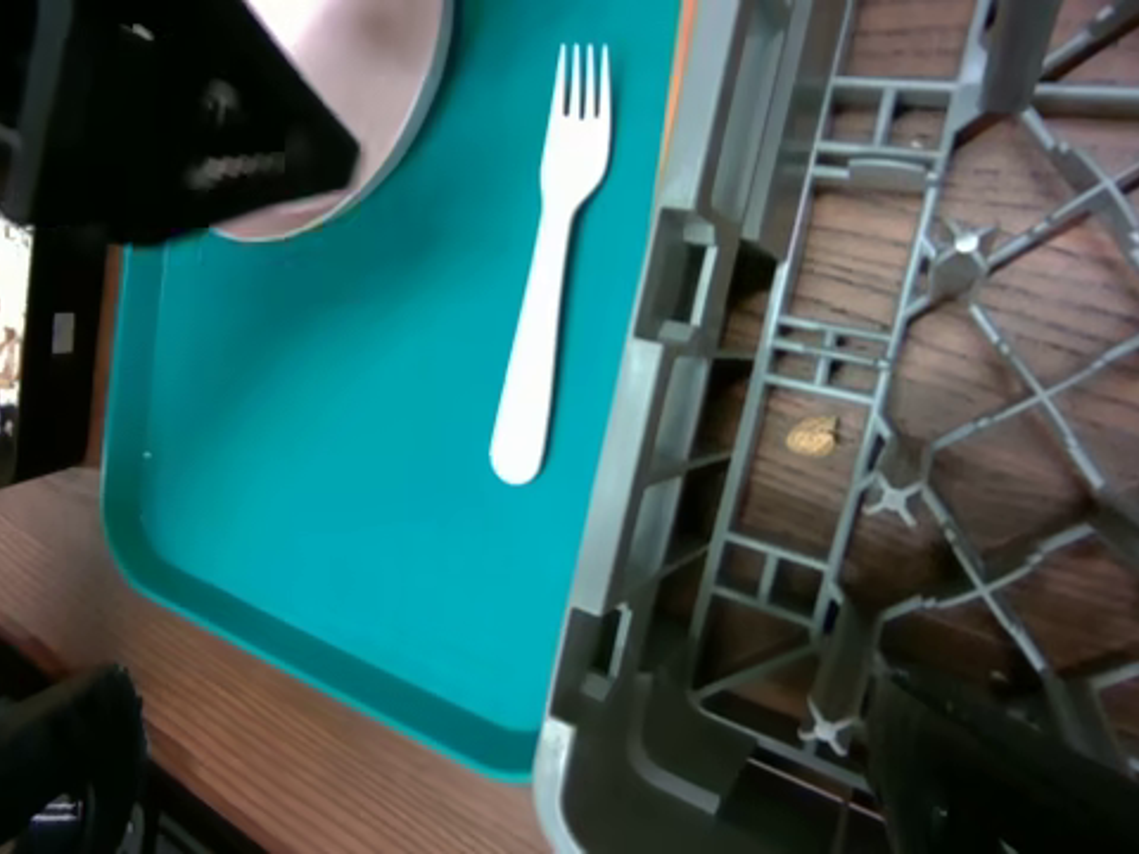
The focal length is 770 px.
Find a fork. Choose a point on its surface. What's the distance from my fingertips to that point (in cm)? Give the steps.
Where the fingertips would meet: at (505, 705), depth ≈ 9.5 cm
Fork: at (577, 138), depth ≈ 27.6 cm
Forward = object depth − fingertip depth = 27.6 − 9.5 = 18.1 cm
Right of the fingertips ≈ 2.6 cm
Down from the fingertips ≈ -13.7 cm
Straight-line distance = √(forward² + right² + down²) = √(18.1² + 2.6² + (-13.7)²) = 22.8 cm
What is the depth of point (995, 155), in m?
0.218
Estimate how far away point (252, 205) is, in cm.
21.6
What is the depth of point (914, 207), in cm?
22.8
